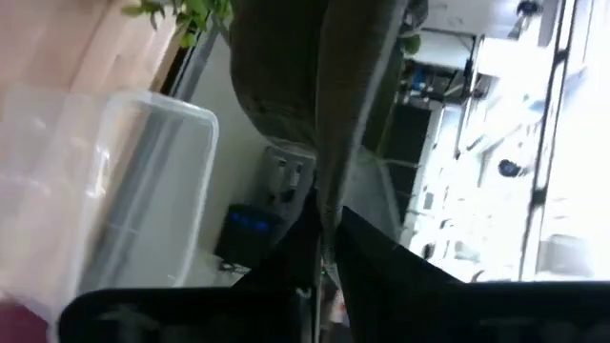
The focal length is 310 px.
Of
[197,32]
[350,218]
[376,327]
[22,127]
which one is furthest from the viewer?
[197,32]

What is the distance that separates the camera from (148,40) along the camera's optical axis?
45.9 centimetres

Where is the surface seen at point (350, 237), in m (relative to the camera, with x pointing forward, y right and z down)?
(0.083, 0.013, 0.018)

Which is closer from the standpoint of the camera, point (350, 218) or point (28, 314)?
point (350, 218)

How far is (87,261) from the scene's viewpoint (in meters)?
0.448

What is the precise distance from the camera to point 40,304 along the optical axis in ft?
1.312

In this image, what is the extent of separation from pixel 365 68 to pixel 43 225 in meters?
0.452

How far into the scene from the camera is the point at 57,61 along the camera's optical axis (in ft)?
1.143

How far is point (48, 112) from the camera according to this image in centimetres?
35.2

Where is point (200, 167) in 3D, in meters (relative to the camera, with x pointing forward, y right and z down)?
(0.443, -0.146, -0.004)

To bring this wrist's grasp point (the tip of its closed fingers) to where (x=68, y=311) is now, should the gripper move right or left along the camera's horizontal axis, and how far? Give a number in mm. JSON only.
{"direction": "left", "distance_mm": 37}

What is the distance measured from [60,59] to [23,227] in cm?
19.9

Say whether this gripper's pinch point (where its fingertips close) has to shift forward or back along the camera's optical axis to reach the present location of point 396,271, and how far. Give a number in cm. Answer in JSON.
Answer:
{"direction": "back", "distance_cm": 4.7}

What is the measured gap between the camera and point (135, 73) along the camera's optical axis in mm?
454

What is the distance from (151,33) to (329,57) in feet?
1.505

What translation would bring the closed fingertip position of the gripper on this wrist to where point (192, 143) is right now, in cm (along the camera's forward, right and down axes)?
(34.0, -17.1, -5.7)

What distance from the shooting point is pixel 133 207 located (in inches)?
19.92

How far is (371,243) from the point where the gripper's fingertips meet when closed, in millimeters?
34

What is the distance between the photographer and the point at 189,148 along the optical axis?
45.3cm

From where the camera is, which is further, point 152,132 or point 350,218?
point 152,132

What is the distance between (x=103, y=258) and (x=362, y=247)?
1.732 feet

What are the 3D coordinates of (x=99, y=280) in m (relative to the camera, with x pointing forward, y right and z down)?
(0.476, -0.315, 0.171)

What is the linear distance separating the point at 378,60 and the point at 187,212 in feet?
1.348

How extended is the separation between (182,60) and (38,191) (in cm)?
29.9

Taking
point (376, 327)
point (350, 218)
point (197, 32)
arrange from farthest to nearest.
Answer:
point (197, 32), point (350, 218), point (376, 327)

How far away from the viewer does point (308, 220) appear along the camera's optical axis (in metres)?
0.090

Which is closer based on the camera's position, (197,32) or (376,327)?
(376,327)
